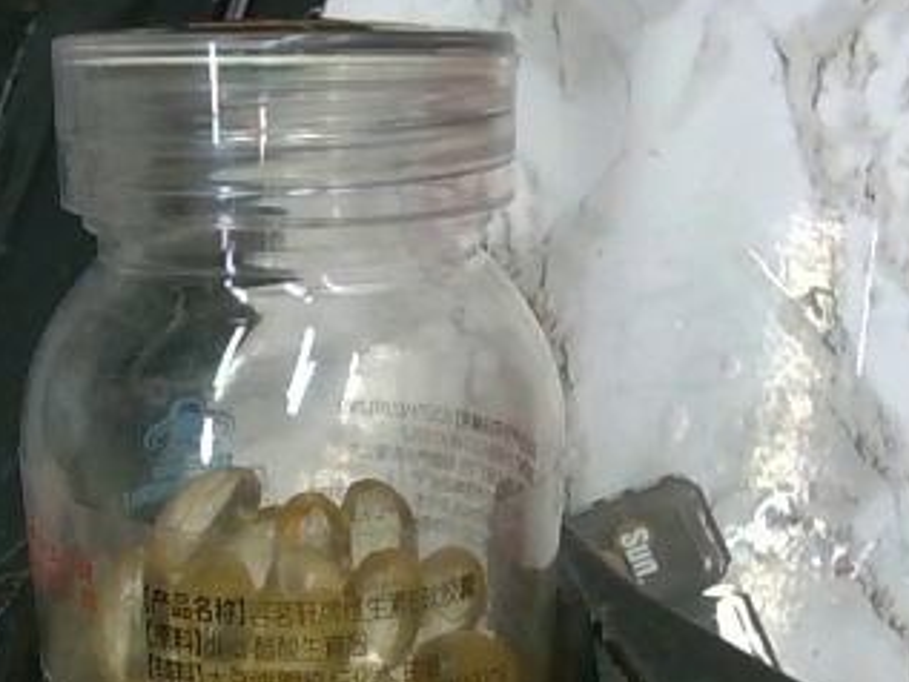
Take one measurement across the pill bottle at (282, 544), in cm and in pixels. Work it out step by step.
Actual size: about 4.7 cm
Opposite edges: (32, 544), (554, 544)
Size in the image = 554 - 32 = 522 px
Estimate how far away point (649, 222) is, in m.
0.33
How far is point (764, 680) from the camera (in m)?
0.09
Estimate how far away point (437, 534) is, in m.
0.09
